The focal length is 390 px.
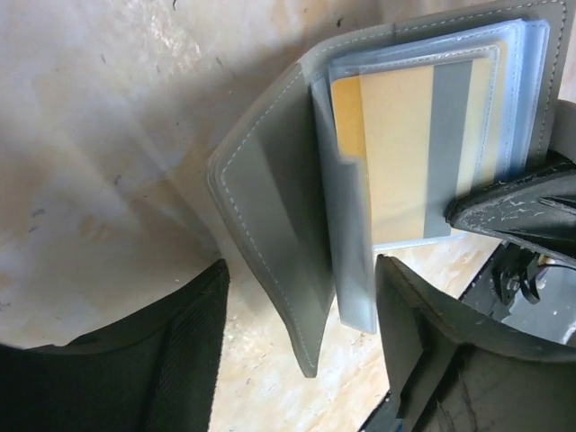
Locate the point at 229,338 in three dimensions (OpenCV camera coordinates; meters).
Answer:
(-0.026, 0.054, 0.173)

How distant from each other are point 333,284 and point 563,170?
0.108m

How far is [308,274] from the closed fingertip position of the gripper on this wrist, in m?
0.010

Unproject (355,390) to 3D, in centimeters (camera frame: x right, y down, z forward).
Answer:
(4.7, 12.1, 26.7)

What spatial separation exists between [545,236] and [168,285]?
0.547 ft

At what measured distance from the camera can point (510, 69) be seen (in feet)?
0.438

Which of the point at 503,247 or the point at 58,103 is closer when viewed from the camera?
the point at 58,103

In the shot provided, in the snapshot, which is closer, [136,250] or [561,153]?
[136,250]

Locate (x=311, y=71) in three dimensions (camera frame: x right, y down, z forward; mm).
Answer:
(8, -49, 132)

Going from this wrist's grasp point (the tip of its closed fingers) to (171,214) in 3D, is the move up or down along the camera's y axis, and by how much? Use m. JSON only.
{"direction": "up", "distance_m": 0.020}

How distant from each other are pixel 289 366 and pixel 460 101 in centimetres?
15.4

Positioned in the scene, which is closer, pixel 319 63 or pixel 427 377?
pixel 427 377

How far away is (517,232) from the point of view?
0.568ft

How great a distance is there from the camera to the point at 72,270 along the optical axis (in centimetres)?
12.1

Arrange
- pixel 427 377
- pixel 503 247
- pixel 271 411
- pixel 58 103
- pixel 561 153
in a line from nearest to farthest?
pixel 427 377 → pixel 58 103 → pixel 561 153 → pixel 271 411 → pixel 503 247

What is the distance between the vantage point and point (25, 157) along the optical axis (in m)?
0.103

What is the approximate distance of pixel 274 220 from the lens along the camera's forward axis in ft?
0.428

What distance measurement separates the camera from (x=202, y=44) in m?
0.120

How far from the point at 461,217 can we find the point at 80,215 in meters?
0.145

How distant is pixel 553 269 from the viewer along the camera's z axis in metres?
0.487

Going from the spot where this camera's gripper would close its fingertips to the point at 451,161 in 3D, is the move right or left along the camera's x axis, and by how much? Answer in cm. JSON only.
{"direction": "right", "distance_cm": 5.8}

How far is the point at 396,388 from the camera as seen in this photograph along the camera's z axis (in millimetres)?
108

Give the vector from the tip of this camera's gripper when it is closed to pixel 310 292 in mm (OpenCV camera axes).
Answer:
(1, 12, 12)

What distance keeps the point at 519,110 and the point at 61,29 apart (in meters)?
0.151

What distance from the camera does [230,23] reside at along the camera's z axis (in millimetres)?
123

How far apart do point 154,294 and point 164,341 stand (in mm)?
68

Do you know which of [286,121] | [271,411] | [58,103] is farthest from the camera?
[271,411]
